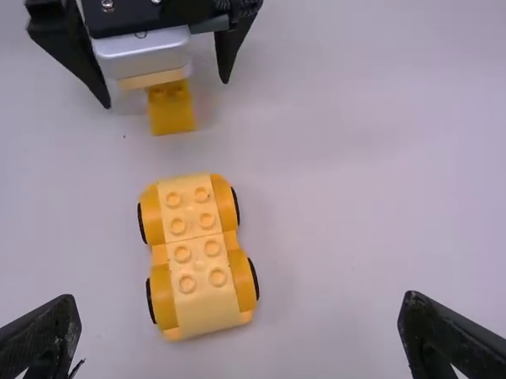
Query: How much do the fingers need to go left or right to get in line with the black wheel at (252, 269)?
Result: right by 7mm
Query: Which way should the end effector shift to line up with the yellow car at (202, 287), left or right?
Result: left
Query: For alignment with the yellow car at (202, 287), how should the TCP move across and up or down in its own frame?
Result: left by 19mm, then down by 45mm
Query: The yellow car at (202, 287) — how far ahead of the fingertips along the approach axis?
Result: 60mm
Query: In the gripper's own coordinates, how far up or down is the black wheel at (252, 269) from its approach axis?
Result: down by 49mm
